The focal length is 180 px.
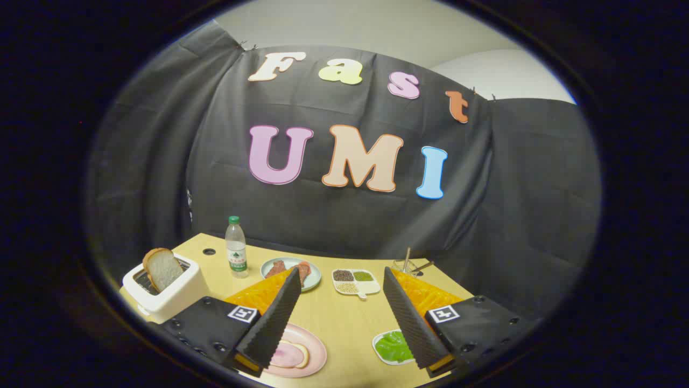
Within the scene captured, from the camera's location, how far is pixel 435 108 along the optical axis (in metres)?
0.825

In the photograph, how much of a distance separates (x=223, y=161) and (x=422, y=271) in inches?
44.60

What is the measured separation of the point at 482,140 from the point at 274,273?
4.567ft

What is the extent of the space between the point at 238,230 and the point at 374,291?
47.4 centimetres

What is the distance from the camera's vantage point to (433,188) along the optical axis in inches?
34.25

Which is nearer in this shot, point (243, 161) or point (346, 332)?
point (346, 332)

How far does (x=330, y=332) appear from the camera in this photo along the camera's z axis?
12.24 inches

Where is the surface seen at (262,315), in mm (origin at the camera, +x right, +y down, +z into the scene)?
(-47, 71, 66)

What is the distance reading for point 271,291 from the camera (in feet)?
0.314

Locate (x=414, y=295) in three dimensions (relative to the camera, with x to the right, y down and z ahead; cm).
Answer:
(4.3, 7.0, 9.4)

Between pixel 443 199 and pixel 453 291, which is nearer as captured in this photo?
pixel 453 291

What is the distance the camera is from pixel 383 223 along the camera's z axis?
865mm

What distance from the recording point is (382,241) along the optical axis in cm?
87.7

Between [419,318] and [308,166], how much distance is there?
2.582ft

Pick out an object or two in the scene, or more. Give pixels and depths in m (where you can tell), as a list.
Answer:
- small white tray (379, 348)
- white toaster (167, 293)
- water bottle (236, 248)
- pink plate (315, 347)
- wooden table (344, 323): 0.354 m

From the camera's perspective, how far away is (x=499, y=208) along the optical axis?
769 mm

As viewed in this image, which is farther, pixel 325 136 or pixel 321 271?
pixel 325 136

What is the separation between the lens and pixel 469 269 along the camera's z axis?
2.824ft
